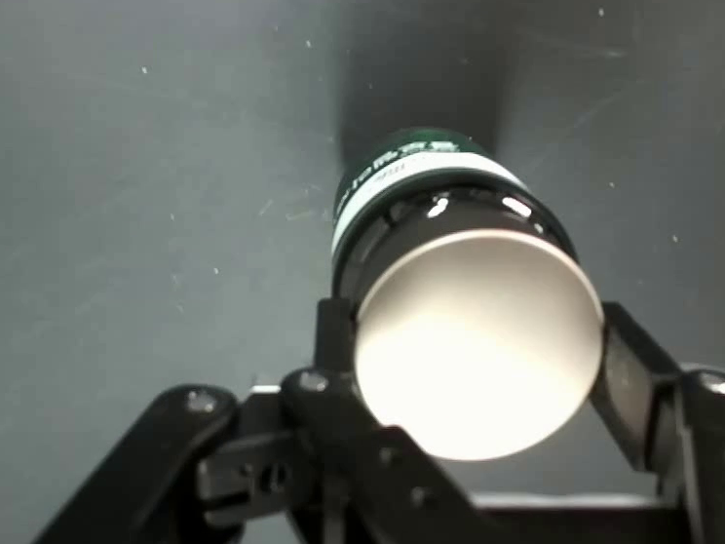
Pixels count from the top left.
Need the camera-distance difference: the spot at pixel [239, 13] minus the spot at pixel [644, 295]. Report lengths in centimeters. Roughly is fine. Approximately -5 cm
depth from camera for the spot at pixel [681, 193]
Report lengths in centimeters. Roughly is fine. Approximately 30 cm
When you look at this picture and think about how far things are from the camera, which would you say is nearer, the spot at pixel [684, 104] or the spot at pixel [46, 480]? The spot at pixel [684, 104]
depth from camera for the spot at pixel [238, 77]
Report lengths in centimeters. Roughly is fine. Approximately 28 cm
